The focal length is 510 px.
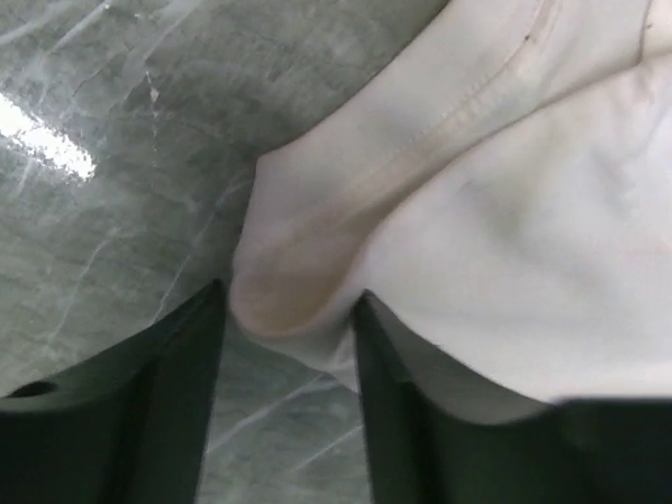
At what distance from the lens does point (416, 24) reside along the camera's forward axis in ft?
0.446

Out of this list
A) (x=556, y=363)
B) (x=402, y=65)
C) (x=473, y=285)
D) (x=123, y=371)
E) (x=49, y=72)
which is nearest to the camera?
(x=123, y=371)

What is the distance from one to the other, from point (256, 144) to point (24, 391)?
85mm

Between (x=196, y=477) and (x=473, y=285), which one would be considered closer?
(x=196, y=477)

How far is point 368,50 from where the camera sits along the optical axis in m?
0.135

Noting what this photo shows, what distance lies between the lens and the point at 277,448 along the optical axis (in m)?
0.182

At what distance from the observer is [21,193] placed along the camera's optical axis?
0.411 ft

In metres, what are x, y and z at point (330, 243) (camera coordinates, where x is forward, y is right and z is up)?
(0.148, -0.002, 0.003)

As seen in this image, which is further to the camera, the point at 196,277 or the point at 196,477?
the point at 196,277

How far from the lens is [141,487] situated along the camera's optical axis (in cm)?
8.1

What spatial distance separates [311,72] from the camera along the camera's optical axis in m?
0.133

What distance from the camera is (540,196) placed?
15.5cm

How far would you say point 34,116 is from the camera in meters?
0.119

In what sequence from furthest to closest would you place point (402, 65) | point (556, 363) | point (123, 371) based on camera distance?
point (556, 363), point (402, 65), point (123, 371)

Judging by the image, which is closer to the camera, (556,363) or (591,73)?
(591,73)

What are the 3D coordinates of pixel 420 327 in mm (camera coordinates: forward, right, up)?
(168, 27, -24)

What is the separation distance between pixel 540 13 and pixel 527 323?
96 mm

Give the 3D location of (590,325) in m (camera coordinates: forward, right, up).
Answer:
(0.181, 0.088, -0.025)

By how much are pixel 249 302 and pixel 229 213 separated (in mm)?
27

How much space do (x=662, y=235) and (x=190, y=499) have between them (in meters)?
0.163

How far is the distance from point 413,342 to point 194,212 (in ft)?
0.236

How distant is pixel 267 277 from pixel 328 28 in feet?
0.229

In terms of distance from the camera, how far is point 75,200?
0.129m
